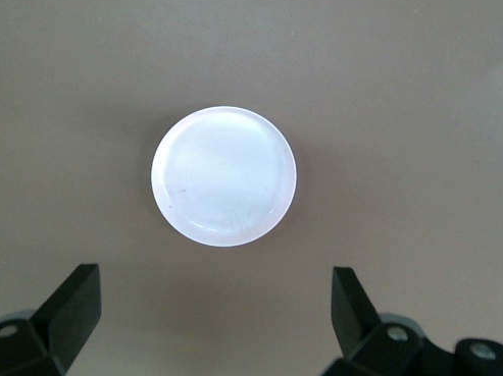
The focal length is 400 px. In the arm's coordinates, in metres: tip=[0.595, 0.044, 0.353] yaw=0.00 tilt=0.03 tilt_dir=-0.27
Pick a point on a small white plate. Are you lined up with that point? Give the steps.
Small white plate: pixel (223, 164)
Going straight down, the gripper lands at: (225, 145)
Error right in the image ≈ -0.003 m
Error up in the image ≈ -0.026 m
Image right, in the arm's axes = (cos(yaw), sin(yaw)) = (cos(0.00), sin(0.00)) = (1.000, 0.000)
Image up, in the arm's axes = (-sin(yaw), cos(yaw)) = (0.000, 1.000)
Move = error right × image right + error up × image up = -0.003 × (1.000, 0.000) + (-0.026) × (0.000, 1.000) = (-0.003, -0.026) m
New position = tip + move = (0.595, 0.044) + (-0.003, -0.026) = (0.592, 0.018) m
Distance to move = √((-0.003)² + (-0.026)²) = 0.026 m
Lined up (within 0.02 m)? 0.026 ≥ 0.02, so no
